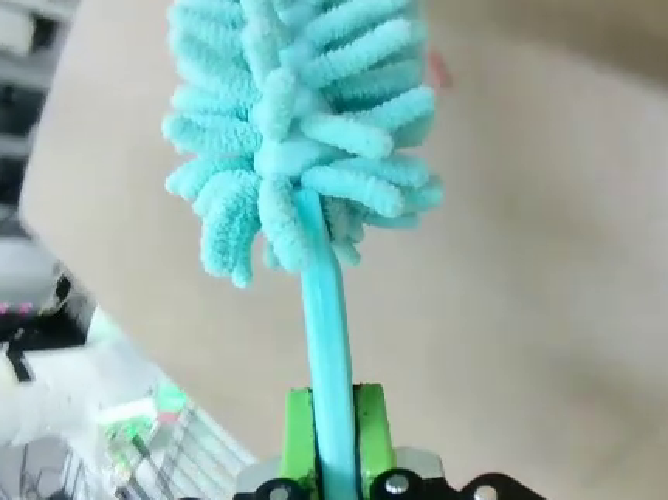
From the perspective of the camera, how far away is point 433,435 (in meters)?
0.354

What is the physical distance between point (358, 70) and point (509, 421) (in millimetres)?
258

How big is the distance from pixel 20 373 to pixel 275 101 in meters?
0.551

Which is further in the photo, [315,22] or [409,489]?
[315,22]

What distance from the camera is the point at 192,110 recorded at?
0.143 m

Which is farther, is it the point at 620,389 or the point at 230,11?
the point at 620,389

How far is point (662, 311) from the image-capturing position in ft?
0.875

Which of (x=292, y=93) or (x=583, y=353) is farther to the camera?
(x=583, y=353)

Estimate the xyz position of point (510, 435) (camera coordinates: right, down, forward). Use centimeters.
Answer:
(10.8, 11.2, 31.8)

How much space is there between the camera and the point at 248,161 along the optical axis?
0.452 ft

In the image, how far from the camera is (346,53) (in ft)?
0.428

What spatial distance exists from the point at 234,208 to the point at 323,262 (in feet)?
0.083

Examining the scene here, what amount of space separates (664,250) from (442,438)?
0.596ft

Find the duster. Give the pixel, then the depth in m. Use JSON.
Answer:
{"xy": [299, 59], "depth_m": 0.132}

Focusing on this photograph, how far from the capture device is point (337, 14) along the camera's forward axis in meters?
0.132

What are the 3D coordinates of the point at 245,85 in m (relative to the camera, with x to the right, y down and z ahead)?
(-0.022, -0.041, 0.137)

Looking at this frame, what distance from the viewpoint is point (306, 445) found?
123 mm

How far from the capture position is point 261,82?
0.132m
